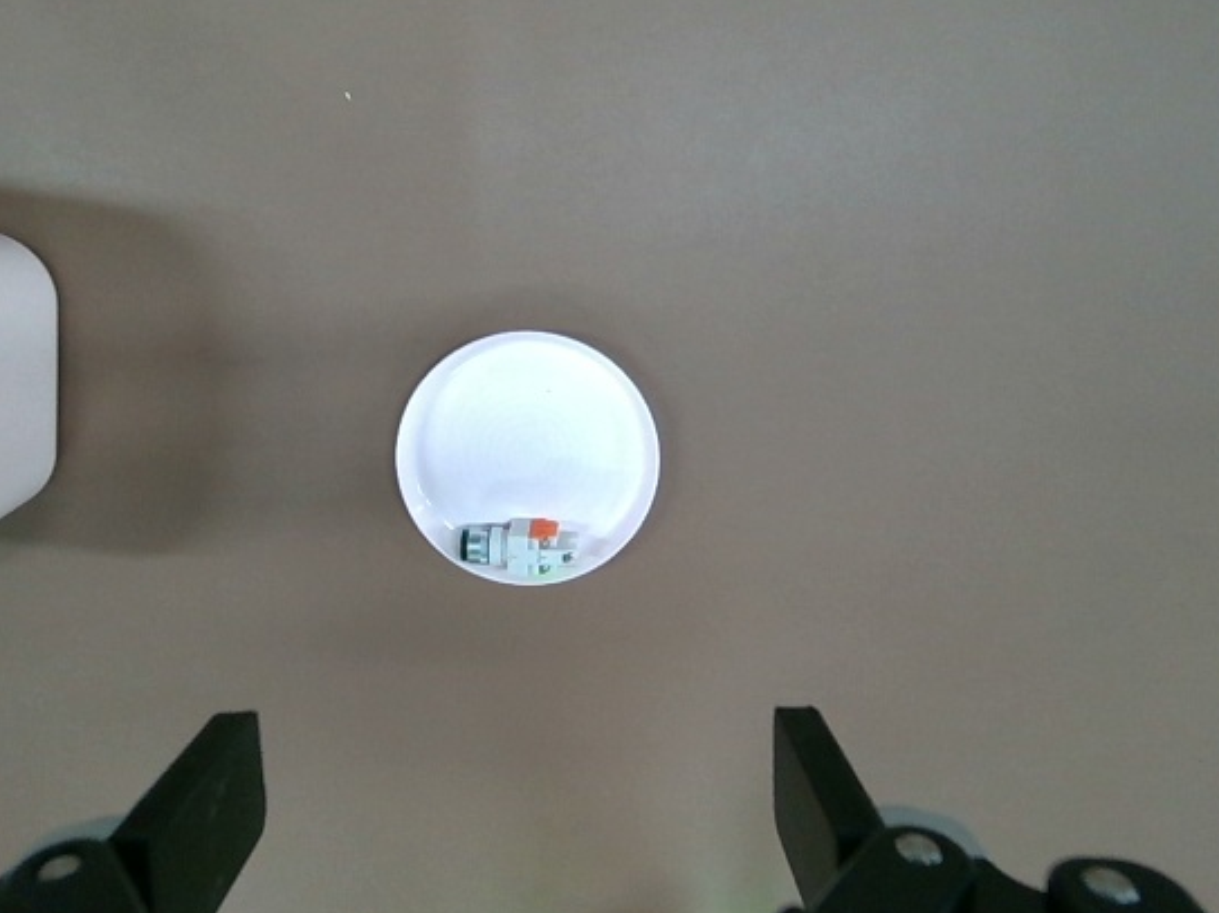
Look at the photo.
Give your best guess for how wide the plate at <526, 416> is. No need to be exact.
roughly 0.19 meters
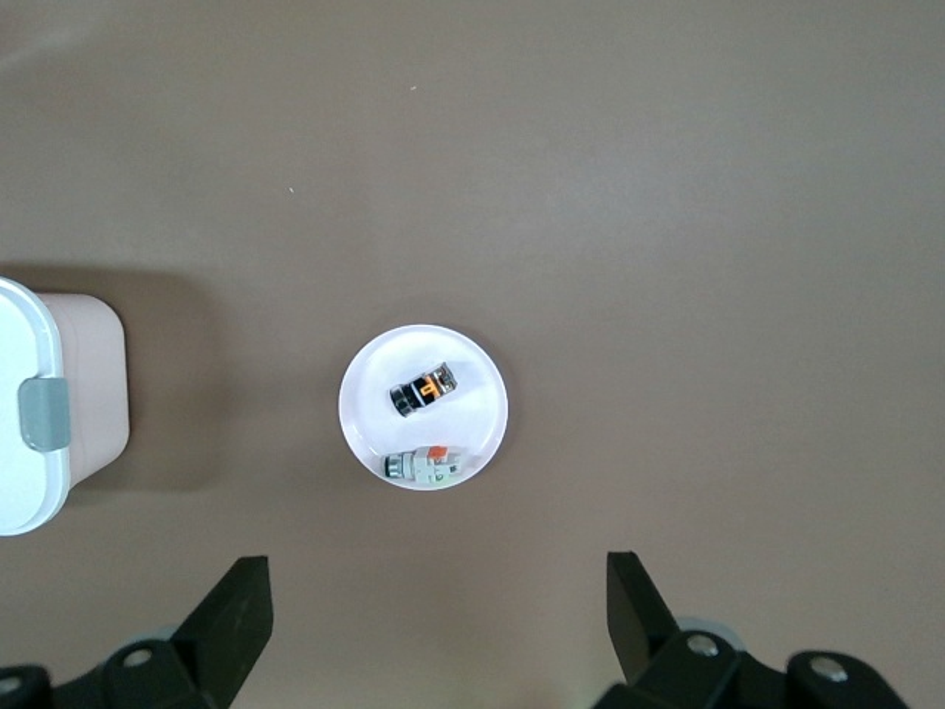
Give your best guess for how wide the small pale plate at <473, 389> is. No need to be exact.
roughly 0.19 meters
